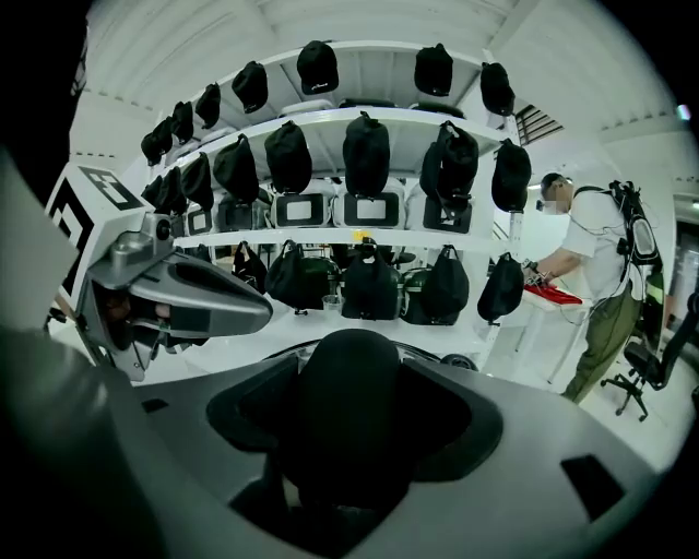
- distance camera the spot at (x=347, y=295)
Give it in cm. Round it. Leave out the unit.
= 55
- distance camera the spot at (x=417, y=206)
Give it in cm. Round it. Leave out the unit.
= 65
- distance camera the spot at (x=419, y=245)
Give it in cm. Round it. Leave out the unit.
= 49
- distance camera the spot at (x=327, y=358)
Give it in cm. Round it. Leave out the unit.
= 11
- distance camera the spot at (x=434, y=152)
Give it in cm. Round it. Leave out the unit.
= 38
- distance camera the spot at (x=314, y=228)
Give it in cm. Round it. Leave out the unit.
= 53
